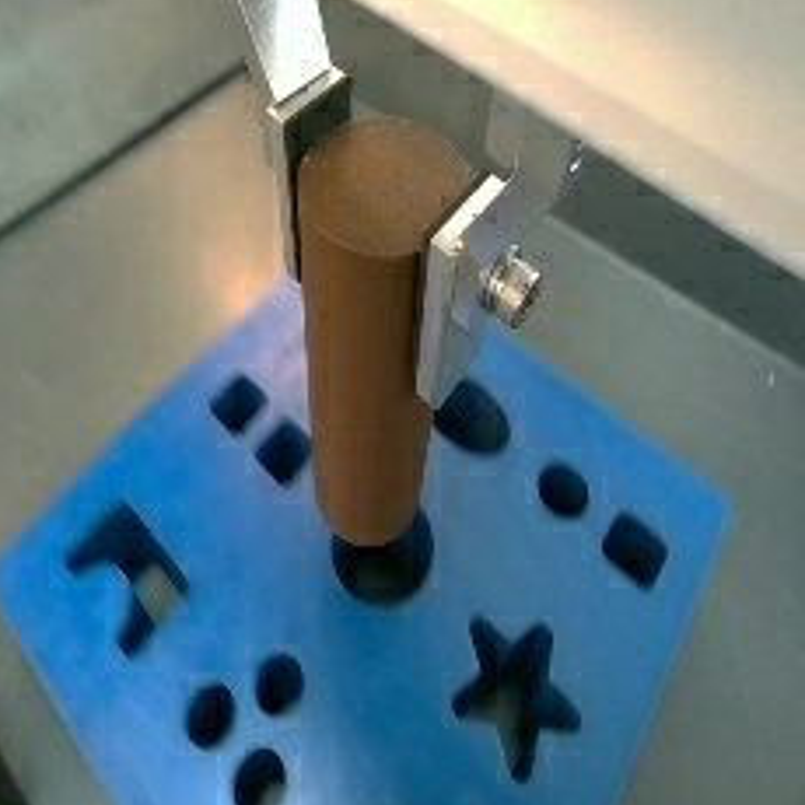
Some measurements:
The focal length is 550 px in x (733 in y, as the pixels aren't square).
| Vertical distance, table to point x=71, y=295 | 0 mm |
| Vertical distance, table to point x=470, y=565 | 50 mm |
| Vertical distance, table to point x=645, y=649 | 49 mm |
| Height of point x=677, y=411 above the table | 0 mm |
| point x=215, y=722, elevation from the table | 29 mm |
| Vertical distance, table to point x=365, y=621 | 50 mm |
